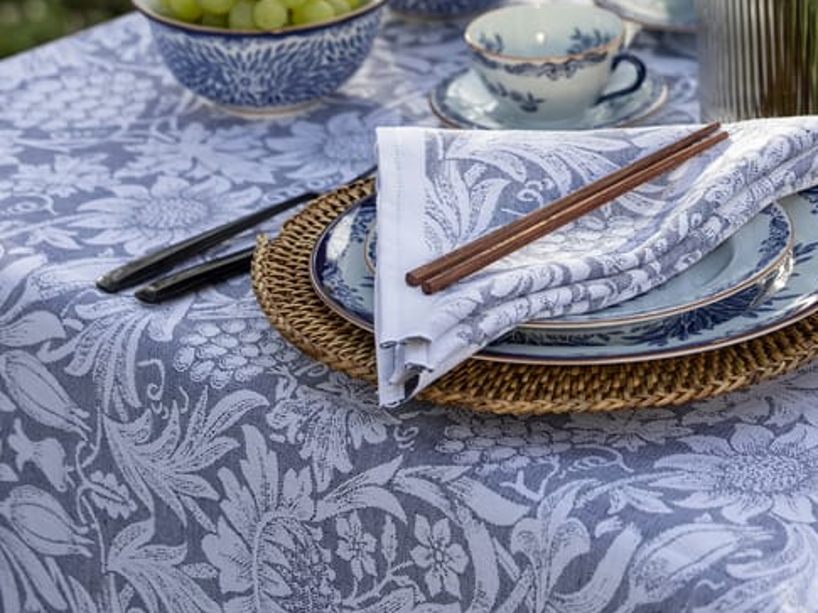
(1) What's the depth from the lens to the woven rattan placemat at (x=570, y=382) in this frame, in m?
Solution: 1.459 m
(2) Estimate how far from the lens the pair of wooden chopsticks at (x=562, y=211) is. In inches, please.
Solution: 60.7 in
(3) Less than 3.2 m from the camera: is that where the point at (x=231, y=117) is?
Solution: Yes
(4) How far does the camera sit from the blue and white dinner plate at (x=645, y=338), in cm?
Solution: 147.5 cm
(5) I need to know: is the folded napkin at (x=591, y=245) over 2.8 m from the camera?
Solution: No
